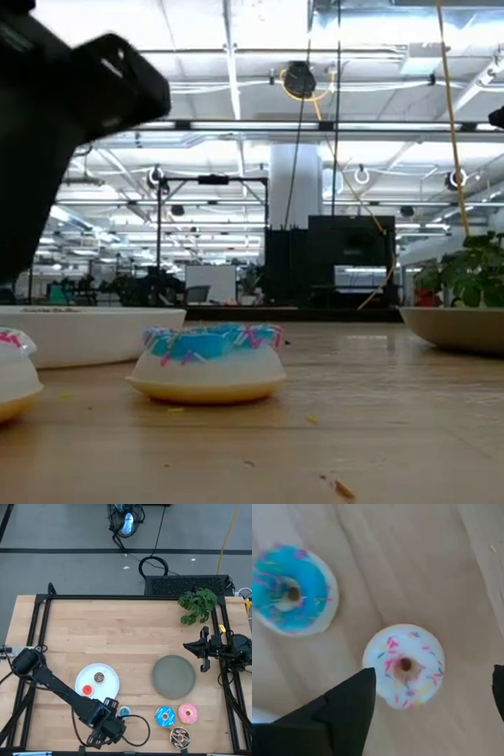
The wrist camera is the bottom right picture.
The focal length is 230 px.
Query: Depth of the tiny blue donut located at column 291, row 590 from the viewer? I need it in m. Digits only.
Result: 0.128
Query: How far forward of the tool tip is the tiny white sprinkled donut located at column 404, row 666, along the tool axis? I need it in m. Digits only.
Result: 0.022
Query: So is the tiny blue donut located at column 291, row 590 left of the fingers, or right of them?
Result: left
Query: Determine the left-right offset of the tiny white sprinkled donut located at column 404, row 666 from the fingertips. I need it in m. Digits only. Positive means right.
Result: -0.014
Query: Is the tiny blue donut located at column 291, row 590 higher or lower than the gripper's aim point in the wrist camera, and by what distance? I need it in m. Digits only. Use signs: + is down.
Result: -0.034
